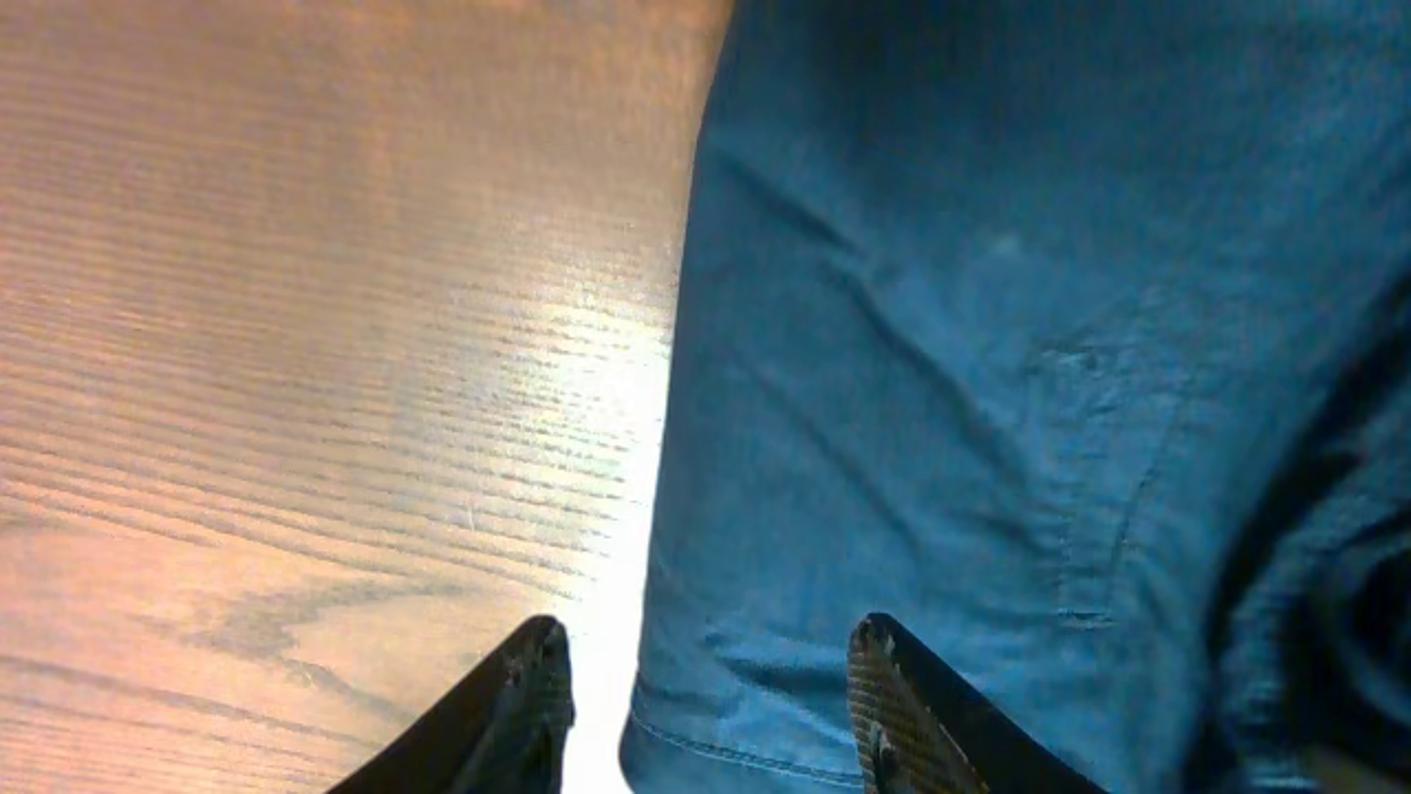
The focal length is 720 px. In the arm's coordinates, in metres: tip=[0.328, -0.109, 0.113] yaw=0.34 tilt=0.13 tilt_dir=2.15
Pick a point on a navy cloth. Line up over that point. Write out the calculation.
Navy cloth: at (1041, 409)
Going straight down, the gripper lands at: (719, 385)
Offset right in the image ≈ 0.091 m
Offset up in the image ≈ -0.006 m
Image right, in the arm's axes = (cos(yaw), sin(yaw)) = (cos(0.34), sin(0.34)) = (0.943, 0.333)
Image up, in the arm's axes = (-sin(yaw), cos(yaw)) = (-0.333, 0.943)
Move = offset right × image right + offset up × image up = 0.091 × (0.943, 0.333) + (-0.006) × (-0.333, 0.943) = (0.088, 0.025) m
Goal = tip + move = (0.328, -0.109) + (0.088, 0.025) = (0.416, -0.084) m
Length of the move = √(0.088² + 0.025²) = 0.091 m
Lined up already (within 0.02 m)? 0.091 ≥ 0.02, so no
